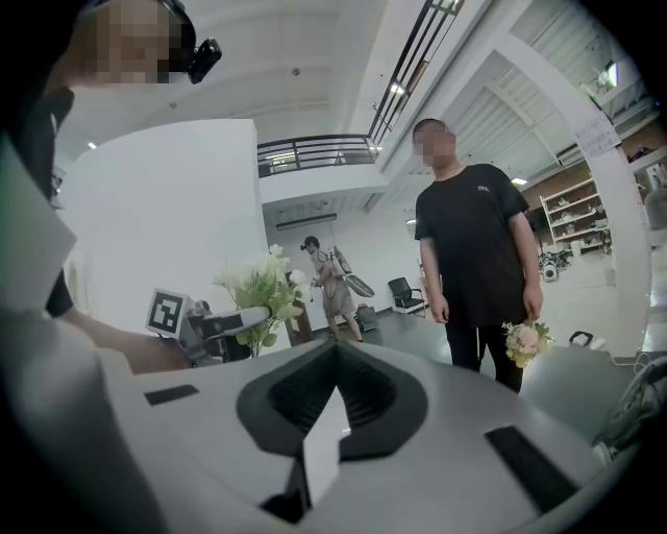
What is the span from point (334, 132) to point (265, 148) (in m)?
2.620

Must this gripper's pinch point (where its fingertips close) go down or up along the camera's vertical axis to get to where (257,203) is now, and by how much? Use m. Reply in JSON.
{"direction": "up", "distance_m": 0.318}

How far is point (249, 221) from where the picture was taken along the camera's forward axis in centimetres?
58.6

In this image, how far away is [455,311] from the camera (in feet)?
2.010

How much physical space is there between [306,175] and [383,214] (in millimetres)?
2238

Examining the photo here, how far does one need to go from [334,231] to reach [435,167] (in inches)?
116.00

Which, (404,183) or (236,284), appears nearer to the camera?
(236,284)

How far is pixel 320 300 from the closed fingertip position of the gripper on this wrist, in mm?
3231

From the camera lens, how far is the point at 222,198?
1.889ft

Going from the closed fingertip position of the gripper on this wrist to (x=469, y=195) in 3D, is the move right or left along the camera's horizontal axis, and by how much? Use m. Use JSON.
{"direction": "right", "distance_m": 0.564}

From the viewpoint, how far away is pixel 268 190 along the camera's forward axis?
2.155 metres

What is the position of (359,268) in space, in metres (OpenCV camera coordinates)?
(0.528, 0.121, 3.449)

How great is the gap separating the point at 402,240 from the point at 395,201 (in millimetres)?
1039

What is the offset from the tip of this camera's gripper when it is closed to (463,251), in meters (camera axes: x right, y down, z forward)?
(0.543, -0.100, 0.445)

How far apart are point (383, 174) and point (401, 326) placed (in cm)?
258.1

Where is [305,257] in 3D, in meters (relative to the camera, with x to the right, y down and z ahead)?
(-0.631, -0.130, 3.346)

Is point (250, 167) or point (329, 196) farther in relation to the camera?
point (329, 196)

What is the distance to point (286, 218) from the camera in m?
3.256

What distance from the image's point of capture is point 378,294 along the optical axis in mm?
3419

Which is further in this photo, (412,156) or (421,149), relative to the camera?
(412,156)

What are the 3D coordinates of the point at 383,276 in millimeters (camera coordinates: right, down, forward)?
(1091, 315, 3494)

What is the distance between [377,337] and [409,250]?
2.375m

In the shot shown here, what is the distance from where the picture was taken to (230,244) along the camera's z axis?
55.9cm

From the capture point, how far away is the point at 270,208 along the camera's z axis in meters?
2.292

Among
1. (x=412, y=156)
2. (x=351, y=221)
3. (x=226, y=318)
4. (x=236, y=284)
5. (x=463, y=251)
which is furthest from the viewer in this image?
(x=351, y=221)

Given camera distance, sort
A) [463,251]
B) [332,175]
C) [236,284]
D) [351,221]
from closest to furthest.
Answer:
[236,284], [463,251], [332,175], [351,221]

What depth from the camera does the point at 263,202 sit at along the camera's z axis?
83.19 inches
